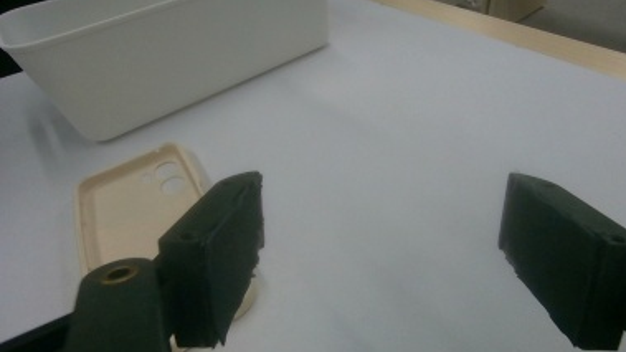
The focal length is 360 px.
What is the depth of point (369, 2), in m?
0.49
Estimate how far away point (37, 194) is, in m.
0.27
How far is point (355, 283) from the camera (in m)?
0.20
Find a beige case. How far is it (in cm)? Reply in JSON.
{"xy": [124, 212], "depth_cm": 25.2}
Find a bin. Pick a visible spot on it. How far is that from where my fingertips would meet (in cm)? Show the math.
Where the fingertips would meet: pixel (378, 191), depth ≈ 11.2 cm
Bin: pixel (167, 47), depth ≈ 29.7 cm
Forward = object depth - fingertip depth = 29.7 - 11.2 = 18.5 cm
Right of the fingertips ≈ -16.0 cm
Down from the fingertips ≈ -10.9 cm
Straight-line distance = √(forward² + right² + down²) = √(18.5² + (-16.0)² + (-10.9)²) = 26.8 cm
